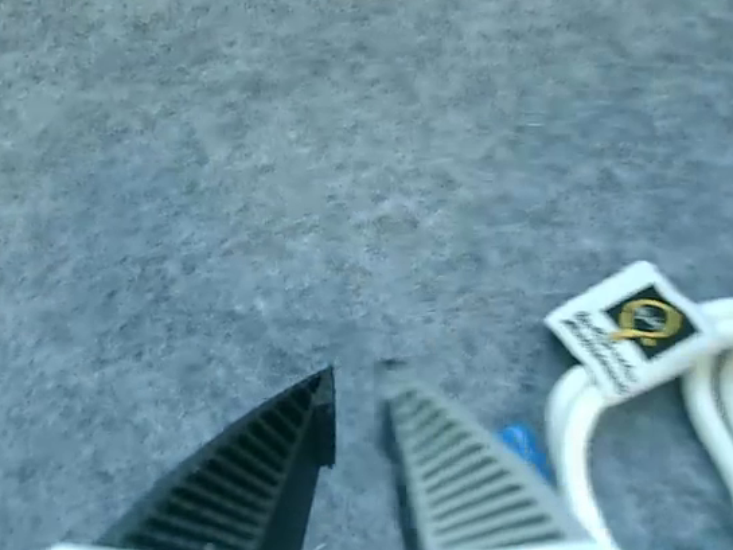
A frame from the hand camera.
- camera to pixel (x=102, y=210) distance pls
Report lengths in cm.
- 19.8cm
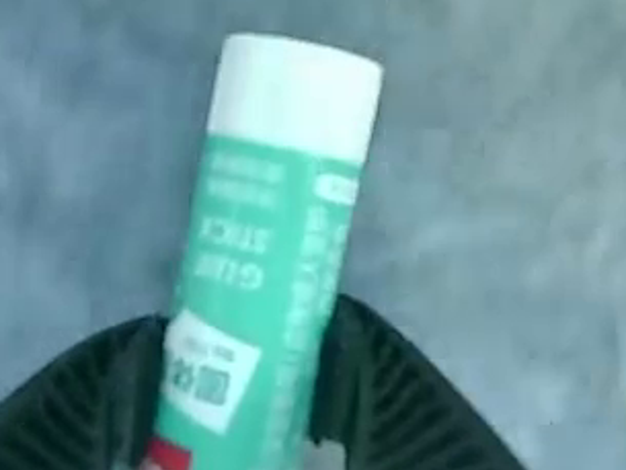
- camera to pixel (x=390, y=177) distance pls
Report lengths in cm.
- 12.3cm
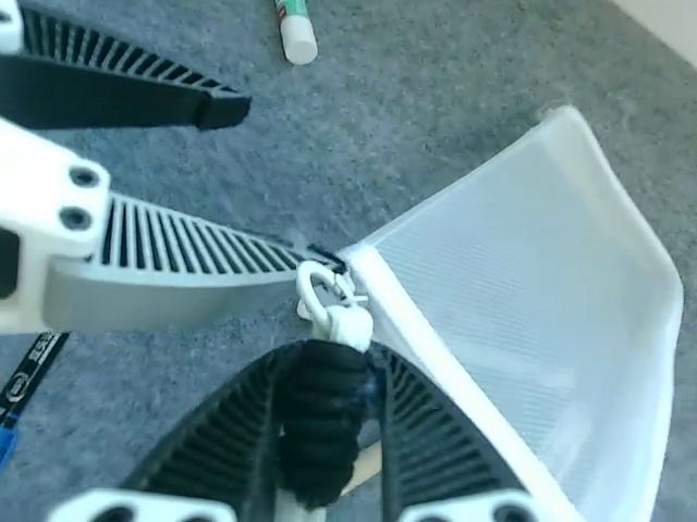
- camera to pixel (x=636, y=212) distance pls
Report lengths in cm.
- 31.2cm
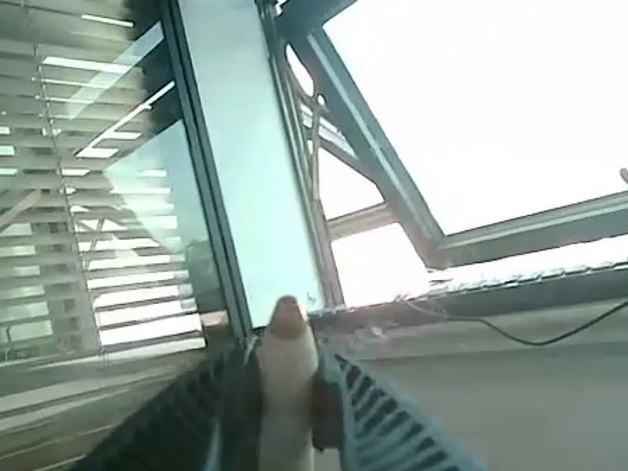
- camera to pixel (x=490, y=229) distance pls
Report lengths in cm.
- 95.2cm
